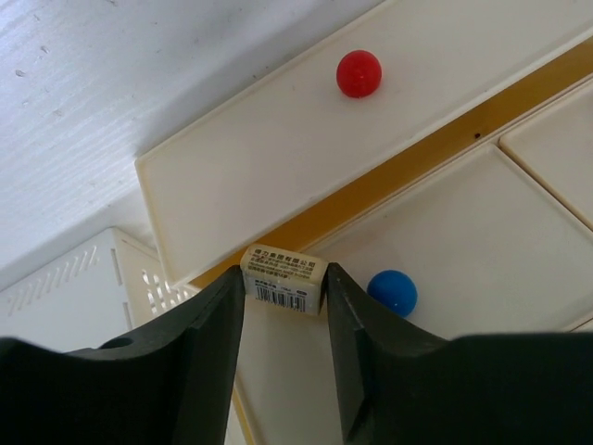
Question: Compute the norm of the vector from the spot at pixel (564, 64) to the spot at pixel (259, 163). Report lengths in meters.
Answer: 0.132 meters.

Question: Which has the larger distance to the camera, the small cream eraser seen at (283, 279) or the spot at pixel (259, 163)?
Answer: The spot at pixel (259, 163).

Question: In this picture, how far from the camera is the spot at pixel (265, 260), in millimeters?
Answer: 137 millimeters.

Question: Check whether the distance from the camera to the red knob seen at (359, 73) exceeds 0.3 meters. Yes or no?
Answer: No.

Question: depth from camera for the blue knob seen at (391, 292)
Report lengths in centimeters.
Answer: 13.9 centimeters.

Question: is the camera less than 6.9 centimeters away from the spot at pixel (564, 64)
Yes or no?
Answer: No.

